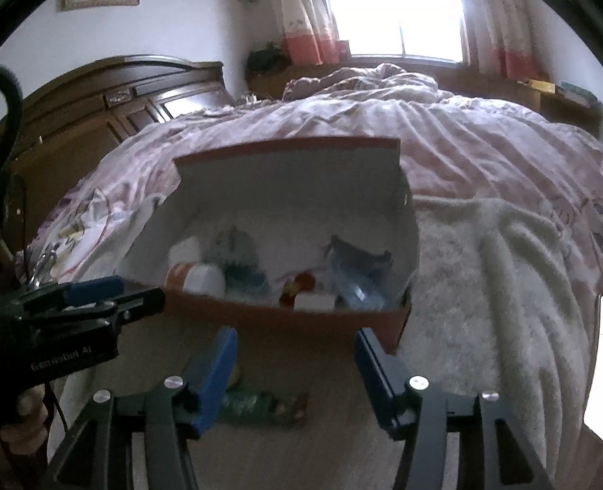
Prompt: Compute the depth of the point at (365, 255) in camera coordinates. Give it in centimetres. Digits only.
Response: 21.3

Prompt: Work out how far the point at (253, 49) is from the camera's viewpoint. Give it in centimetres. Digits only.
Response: 207.0

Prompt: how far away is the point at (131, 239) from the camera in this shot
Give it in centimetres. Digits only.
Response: 31.4

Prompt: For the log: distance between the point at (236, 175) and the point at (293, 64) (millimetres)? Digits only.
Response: 2352

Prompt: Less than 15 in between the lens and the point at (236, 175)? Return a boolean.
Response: true

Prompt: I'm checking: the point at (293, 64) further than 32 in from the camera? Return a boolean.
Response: true

